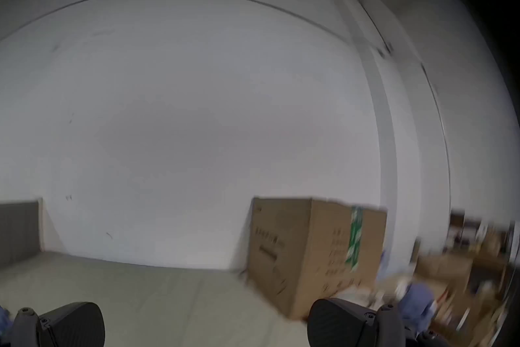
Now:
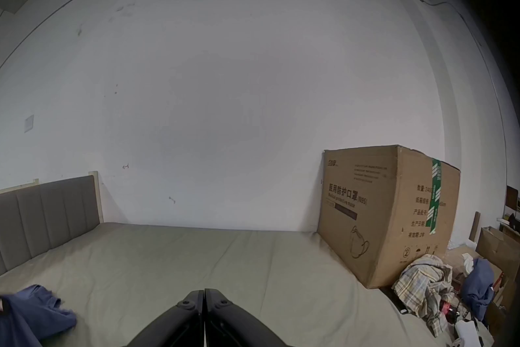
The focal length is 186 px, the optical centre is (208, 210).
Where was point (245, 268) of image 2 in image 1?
[171, 304]
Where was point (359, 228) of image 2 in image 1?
[279, 268]
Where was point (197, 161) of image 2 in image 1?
[135, 201]
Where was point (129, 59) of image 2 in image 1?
[88, 91]
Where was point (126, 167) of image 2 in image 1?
[70, 199]
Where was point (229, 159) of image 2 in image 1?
[164, 202]
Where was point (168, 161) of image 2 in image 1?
[108, 198]
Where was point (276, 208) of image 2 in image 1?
[206, 248]
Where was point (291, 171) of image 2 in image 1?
[221, 215]
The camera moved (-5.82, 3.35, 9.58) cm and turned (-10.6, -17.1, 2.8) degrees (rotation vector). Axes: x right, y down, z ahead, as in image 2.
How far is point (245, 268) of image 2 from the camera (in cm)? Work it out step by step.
Same point in image 1: (171, 304)
Lens distortion: too large to triangulate
Estimated depth: about 68.5 cm
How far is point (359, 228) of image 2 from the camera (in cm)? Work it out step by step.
Same point in image 1: (279, 268)
Lens distortion: too large to triangulate
Estimated depth: about 58.4 cm
